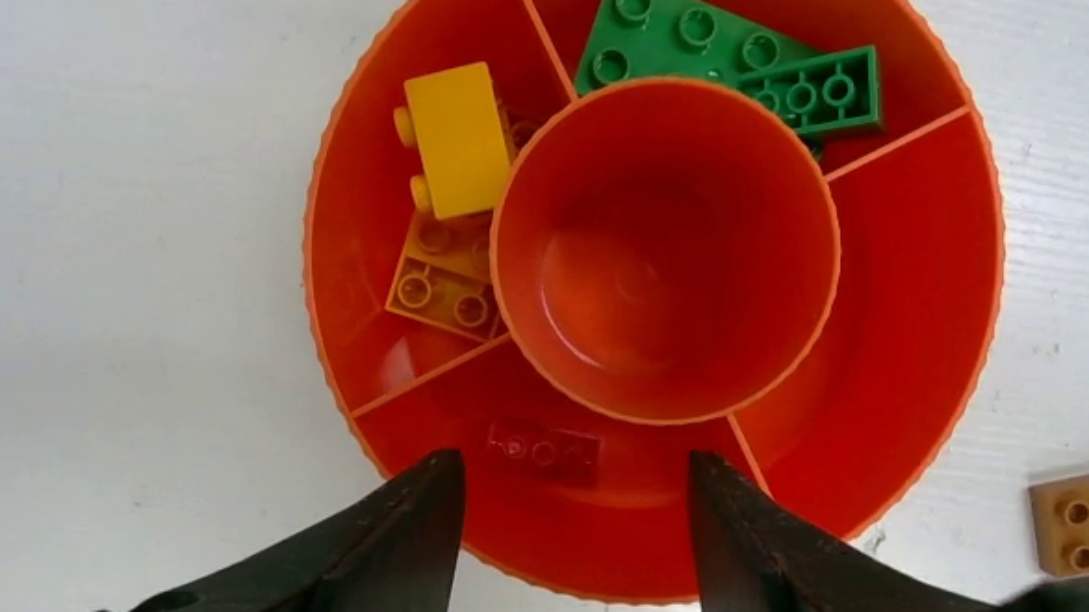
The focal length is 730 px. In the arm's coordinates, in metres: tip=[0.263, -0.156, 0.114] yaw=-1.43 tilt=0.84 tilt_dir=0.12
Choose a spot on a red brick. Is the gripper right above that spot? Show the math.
Red brick: at (540, 449)
Going straight down, the gripper lands at: (575, 428)
Error right in the picture: about -0.010 m
Error up in the picture: about -0.006 m
Picture right, in the arm's axes = (cos(yaw), sin(yaw)) = (cos(-1.43), sin(-1.43)) = (0.140, -0.990)
Picture up, in the arm's axes = (-sin(yaw), cos(yaw)) = (0.990, 0.140)
Move = error right * picture right + error up * picture up = -0.010 * (0.140, -0.990) + (-0.006) * (0.990, 0.140) = (-0.007, 0.009) m
Target = tip + move = (0.263, -0.156) + (-0.007, 0.009) = (0.256, -0.147) m
Length of the move = sqrt((-0.007)^2 + 0.009^2) = 0.011 m
Lined up (within 0.02 m)? 0.011 < 0.02, so yes
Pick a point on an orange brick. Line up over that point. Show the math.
Orange brick: at (444, 288)
Going straight down, the gripper lands at: (575, 428)
Error right in the picture: about -0.035 m
Error up in the picture: about 0.040 m
Picture right, in the arm's axes = (cos(yaw), sin(yaw)) = (cos(-1.43), sin(-1.43)) = (0.140, -0.990)
Picture up, in the arm's axes = (-sin(yaw), cos(yaw)) = (0.990, 0.140)
Move = error right * picture right + error up * picture up = -0.035 * (0.140, -0.990) + 0.040 * (0.990, 0.140) = (0.035, 0.040) m
Target = tip + move = (0.263, -0.156) + (0.035, 0.040) = (0.298, -0.116) m
Length of the move = sqrt(0.035^2 + 0.040^2) = 0.053 m
Already lined up (within 0.02 m)? 0.053 >= 0.02, so no
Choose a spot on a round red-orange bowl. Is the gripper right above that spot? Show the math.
Round red-orange bowl: at (926, 303)
Going straight down, the gripper lands at: (575, 428)
Error right in the picture: about 0.088 m
Error up in the picture: about 0.034 m
Picture right, in the arm's axes = (cos(yaw), sin(yaw)) = (cos(-1.43), sin(-1.43)) = (0.140, -0.990)
Picture up, in the arm's axes = (-sin(yaw), cos(yaw)) = (0.990, 0.140)
Move = error right * picture right + error up * picture up = 0.088 * (0.140, -0.990) + 0.034 * (0.990, 0.140) = (0.046, -0.082) m
Target = tip + move = (0.263, -0.156) + (0.046, -0.082) = (0.309, -0.238) m
Length of the move = sqrt(0.046^2 + (-0.082)^2) = 0.094 m
Lined up (within 0.02 m)? 0.094 >= 0.02, so no
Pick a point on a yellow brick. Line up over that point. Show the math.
Yellow brick: at (459, 130)
Going straight down, the gripper lands at: (575, 428)
Error right in the picture: about -0.023 m
Error up in the picture: about 0.072 m
Picture right, in the arm's axes = (cos(yaw), sin(yaw)) = (cos(-1.43), sin(-1.43)) = (0.140, -0.990)
Picture up, in the arm's axes = (-sin(yaw), cos(yaw)) = (0.990, 0.140)
Move = error right * picture right + error up * picture up = -0.023 * (0.140, -0.990) + 0.072 * (0.990, 0.140) = (0.068, 0.033) m
Target = tip + move = (0.263, -0.156) + (0.068, 0.033) = (0.331, -0.123) m
Length of the move = sqrt(0.068^2 + 0.033^2) = 0.076 m
Already lined up (within 0.02 m)? 0.076 >= 0.02, so no
